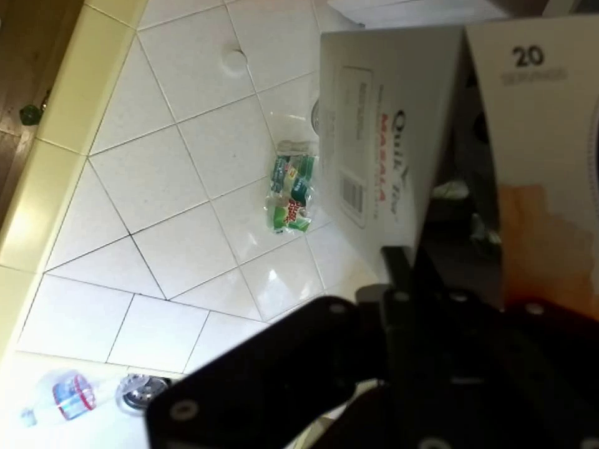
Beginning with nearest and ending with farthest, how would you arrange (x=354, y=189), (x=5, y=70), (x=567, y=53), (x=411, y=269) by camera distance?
(x=567, y=53) → (x=411, y=269) → (x=354, y=189) → (x=5, y=70)

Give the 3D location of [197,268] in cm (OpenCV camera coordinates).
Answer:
(-14.3, 6.2, 64.9)

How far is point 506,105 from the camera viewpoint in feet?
0.401

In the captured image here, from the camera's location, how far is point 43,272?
0.570m

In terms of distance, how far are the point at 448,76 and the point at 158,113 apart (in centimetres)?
49.1

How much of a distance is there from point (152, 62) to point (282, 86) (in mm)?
164

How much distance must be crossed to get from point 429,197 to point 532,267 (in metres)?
0.038

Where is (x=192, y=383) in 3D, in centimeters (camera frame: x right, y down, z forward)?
(-2.2, 3.2, 9.3)

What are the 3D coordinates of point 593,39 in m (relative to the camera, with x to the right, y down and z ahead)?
(0.080, -0.051, 0.122)

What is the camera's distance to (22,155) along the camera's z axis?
1383 mm

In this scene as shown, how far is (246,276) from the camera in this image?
2.245 ft

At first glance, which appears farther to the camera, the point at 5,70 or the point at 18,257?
the point at 5,70

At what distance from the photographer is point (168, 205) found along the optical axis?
60.4cm

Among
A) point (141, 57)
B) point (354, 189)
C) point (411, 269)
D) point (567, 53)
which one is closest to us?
point (567, 53)

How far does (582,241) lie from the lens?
129 mm

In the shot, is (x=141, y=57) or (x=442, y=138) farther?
(x=141, y=57)

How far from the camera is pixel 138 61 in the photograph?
0.536m

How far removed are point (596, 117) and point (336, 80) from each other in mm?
127

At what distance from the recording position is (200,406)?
3.41 inches

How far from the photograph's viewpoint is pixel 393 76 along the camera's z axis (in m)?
0.164

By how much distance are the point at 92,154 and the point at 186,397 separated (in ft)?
1.717

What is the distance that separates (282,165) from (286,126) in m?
0.054

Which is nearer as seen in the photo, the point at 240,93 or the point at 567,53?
the point at 567,53
